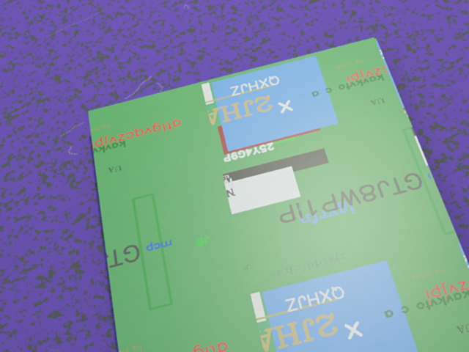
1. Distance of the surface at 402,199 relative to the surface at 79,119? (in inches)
7.3 inches.
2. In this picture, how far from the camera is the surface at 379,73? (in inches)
20.8 inches.
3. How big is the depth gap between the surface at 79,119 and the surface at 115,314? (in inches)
3.9 inches.
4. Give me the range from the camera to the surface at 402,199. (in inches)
18.7 inches.
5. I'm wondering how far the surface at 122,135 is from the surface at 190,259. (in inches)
3.5 inches.
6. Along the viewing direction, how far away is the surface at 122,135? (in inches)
20.9 inches.
